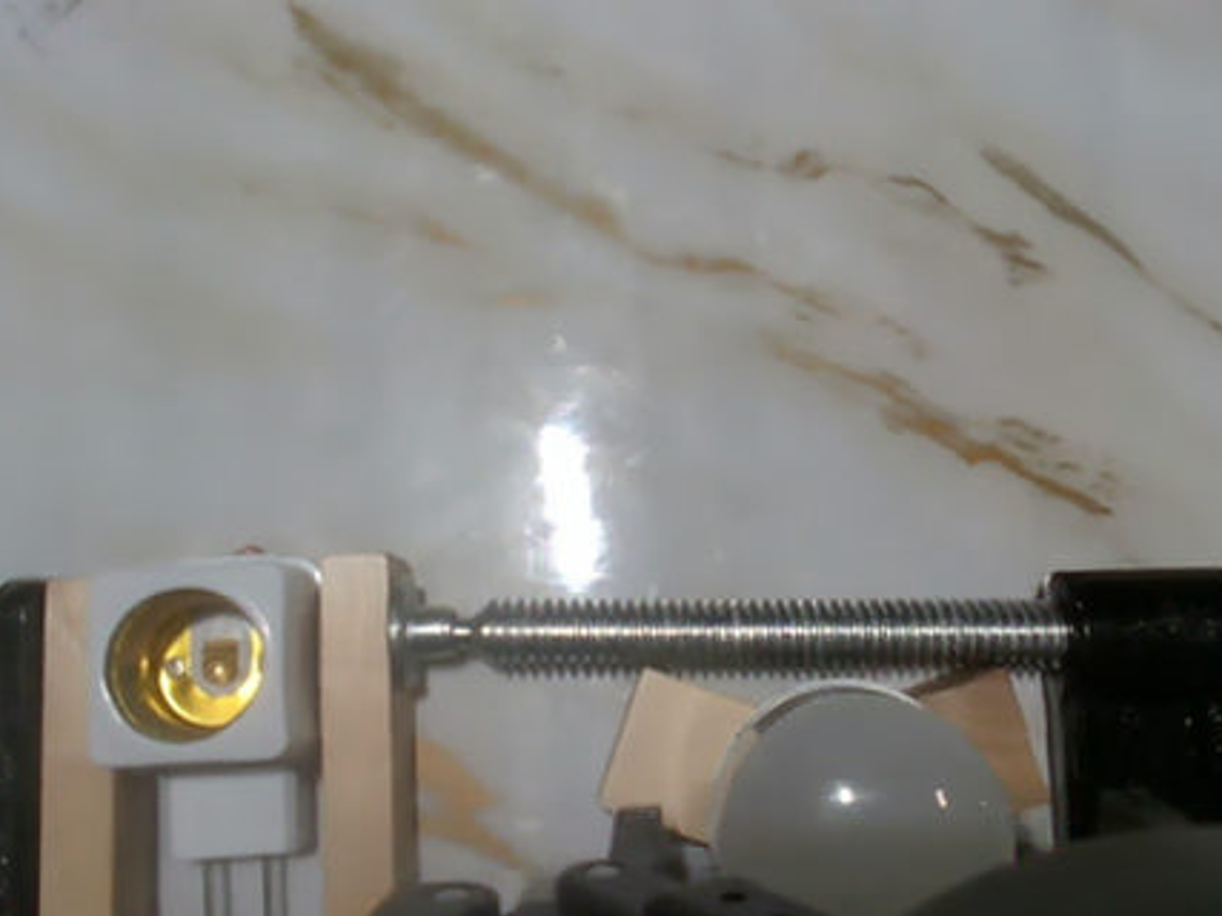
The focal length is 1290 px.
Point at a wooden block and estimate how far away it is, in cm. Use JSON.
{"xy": [364, 711], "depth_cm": 27.2}
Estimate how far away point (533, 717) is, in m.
0.297
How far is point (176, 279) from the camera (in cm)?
30.6
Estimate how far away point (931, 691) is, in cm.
27.5
